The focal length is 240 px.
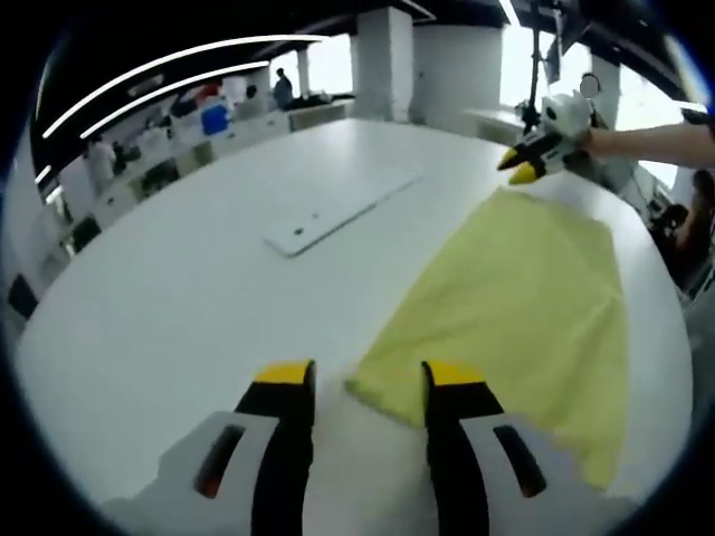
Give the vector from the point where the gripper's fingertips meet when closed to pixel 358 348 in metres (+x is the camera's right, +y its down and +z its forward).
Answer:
(-0.003, 0.008, 0.027)

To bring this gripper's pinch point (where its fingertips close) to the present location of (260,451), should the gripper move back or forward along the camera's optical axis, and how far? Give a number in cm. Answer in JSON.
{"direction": "back", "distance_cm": 7.8}

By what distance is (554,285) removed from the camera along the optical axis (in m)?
0.174

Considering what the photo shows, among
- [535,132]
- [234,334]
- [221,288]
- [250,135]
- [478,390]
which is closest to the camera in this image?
[478,390]

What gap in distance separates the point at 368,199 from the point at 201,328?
0.247m

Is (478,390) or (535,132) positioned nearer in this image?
(478,390)

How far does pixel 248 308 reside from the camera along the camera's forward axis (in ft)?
0.581

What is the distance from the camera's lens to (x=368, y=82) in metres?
3.354

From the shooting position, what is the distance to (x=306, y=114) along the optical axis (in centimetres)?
210.8

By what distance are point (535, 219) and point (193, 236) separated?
47.1 cm

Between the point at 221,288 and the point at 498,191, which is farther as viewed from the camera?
the point at 498,191

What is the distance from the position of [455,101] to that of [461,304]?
180.84 inches

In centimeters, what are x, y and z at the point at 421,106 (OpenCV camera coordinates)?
(105.1, -297.3, 374.9)

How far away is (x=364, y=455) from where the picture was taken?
98 mm

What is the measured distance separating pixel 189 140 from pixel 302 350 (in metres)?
2.198

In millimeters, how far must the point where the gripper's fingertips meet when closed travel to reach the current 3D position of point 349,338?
35

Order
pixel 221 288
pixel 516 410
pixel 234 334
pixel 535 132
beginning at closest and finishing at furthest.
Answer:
pixel 516 410 → pixel 234 334 → pixel 221 288 → pixel 535 132

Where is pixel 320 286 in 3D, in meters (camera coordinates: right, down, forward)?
(-0.039, 0.020, 0.195)

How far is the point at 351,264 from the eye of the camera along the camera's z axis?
0.215m

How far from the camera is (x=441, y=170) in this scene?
1.298 feet

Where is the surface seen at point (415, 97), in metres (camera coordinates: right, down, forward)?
(0.932, -3.174, 3.717)

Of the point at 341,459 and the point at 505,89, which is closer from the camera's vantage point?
the point at 341,459

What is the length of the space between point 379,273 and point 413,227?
8.1cm

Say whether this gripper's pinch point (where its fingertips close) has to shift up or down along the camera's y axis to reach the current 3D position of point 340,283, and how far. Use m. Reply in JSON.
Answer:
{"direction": "up", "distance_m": 0.033}

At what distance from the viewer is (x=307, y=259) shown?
8.70 inches

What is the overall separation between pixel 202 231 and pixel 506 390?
37.7 cm

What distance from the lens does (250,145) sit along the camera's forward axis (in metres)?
1.721
